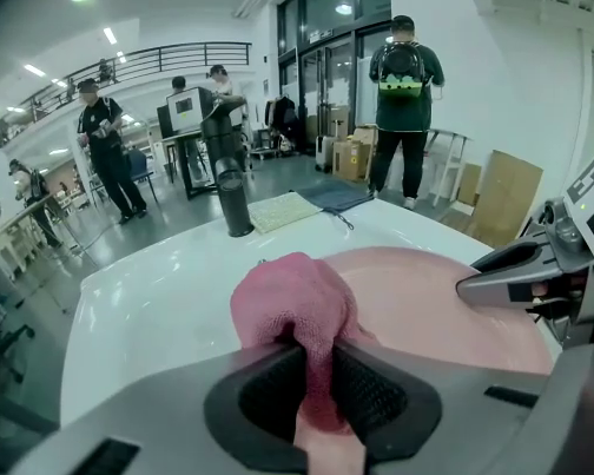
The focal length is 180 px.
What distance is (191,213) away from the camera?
171.4 cm

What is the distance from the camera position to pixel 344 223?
1.031ft

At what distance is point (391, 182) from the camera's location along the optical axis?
1.951 m

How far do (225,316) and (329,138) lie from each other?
8.866ft

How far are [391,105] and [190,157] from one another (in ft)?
7.486

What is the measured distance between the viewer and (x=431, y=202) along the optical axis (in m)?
1.681

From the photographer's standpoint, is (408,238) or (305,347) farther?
(408,238)

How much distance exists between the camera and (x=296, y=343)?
9.2cm

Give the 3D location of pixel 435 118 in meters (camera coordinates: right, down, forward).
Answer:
(1.640, -1.504, 1.610)

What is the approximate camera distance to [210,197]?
202.5cm

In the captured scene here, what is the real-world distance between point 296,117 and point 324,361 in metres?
4.527

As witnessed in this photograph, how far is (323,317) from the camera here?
98 millimetres

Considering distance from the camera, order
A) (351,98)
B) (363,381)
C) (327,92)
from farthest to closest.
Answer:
(327,92) → (351,98) → (363,381)

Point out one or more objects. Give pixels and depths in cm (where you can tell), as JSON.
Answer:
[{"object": "cloth", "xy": [302, 314], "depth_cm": 9.7}, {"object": "plate", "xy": [437, 305]}, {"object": "dark upright cylinder", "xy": [233, 183], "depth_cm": 18.0}]

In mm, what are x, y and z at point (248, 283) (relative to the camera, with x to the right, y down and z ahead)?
(-34, 32, 121)

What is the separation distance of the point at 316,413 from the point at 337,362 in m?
0.048

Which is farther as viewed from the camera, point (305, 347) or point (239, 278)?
point (239, 278)

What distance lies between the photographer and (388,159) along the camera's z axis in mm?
1452
